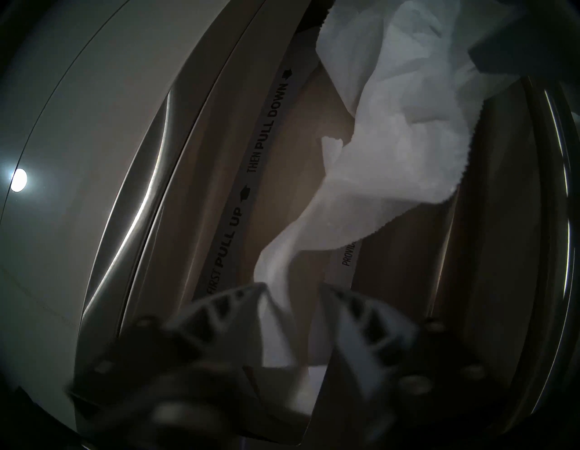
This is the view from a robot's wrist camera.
the point at column 248, row 230 depth (from camera) = 15.8 cm
nearest to cam (the point at column 334, row 259|the point at column 286, row 149) = the point at column 334, row 259
further back: the point at column 109, row 319 or the point at column 252, row 192 = the point at column 252, row 192
distance from the point at column 277, row 193 to the point at column 248, row 230 = 3.5 cm
the point at column 124, row 40 z-depth = 13.3 cm
direct distance the point at column 286, row 149–the point at column 109, row 319 = 15.9 cm
estimated 3D distance, the point at column 252, row 192 to the point at column 334, row 259 = 7.6 cm
